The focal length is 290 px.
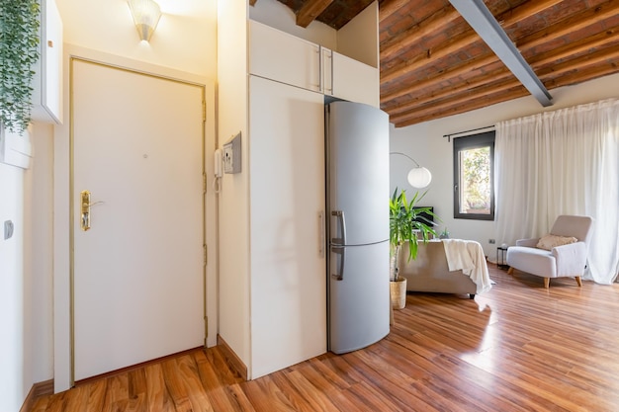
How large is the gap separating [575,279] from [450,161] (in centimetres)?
289

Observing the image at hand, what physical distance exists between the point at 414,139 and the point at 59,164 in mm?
6496

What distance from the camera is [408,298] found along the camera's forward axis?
3.48 metres

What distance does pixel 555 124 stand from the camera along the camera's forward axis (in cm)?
455

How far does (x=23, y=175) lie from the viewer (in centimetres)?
164

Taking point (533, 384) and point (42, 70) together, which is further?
point (533, 384)

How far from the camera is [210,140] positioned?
7.70 ft

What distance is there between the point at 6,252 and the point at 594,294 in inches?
214

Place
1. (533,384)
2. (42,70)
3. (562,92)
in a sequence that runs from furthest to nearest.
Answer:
(562,92) → (533,384) → (42,70)

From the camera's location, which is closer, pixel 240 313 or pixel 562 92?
pixel 240 313

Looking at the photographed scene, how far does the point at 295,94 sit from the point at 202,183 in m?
1.00

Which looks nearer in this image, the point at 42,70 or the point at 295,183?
the point at 42,70

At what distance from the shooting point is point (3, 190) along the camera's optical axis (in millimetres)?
1391

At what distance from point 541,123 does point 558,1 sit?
108 inches

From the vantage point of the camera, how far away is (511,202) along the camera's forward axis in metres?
5.05

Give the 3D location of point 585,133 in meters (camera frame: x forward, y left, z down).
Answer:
(4.25, -3.99, -1.04)

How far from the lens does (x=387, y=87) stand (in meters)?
4.73

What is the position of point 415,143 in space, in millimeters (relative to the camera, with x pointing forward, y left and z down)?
(6777, -2448, -1435)

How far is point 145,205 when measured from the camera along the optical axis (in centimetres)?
210

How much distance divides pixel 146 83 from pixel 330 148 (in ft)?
4.57

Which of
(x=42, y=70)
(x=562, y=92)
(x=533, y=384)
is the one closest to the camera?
(x=42, y=70)

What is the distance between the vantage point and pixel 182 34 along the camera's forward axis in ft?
7.32

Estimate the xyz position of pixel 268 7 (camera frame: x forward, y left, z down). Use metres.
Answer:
(2.54, 0.35, -1.71)
